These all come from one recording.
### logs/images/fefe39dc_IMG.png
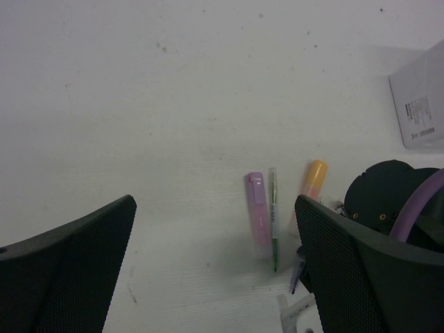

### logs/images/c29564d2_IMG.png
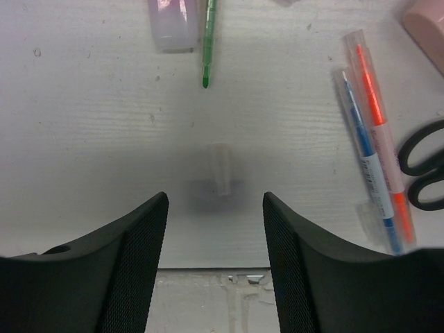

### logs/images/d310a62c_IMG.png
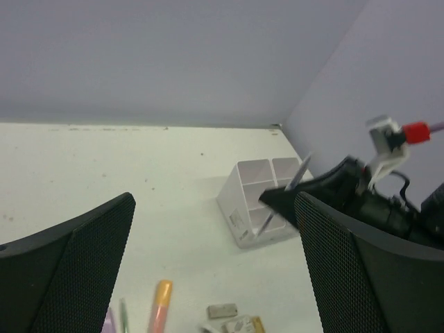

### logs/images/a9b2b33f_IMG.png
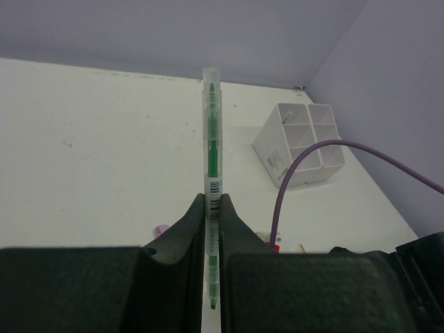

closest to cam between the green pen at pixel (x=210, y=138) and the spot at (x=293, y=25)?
The green pen at pixel (x=210, y=138) is closer.
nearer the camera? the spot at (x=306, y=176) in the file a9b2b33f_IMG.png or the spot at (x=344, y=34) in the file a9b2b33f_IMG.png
Should be the spot at (x=306, y=176) in the file a9b2b33f_IMG.png.
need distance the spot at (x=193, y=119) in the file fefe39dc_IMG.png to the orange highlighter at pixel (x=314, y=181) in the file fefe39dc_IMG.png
About 19.6 centimetres, straight-line.
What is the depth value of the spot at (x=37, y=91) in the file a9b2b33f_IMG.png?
The camera is 52.9 centimetres from the spot at (x=37, y=91) in the file a9b2b33f_IMG.png.
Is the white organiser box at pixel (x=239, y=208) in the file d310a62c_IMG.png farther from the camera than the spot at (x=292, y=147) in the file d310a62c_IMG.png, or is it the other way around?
I think the spot at (x=292, y=147) in the file d310a62c_IMG.png.
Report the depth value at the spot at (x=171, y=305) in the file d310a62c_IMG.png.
Roughly 47.2 centimetres from the viewpoint.
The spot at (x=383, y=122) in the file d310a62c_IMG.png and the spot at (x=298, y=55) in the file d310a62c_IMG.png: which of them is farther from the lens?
That's the spot at (x=298, y=55) in the file d310a62c_IMG.png.
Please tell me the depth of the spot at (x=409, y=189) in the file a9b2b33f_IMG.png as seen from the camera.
I'd estimate 77.5 centimetres.
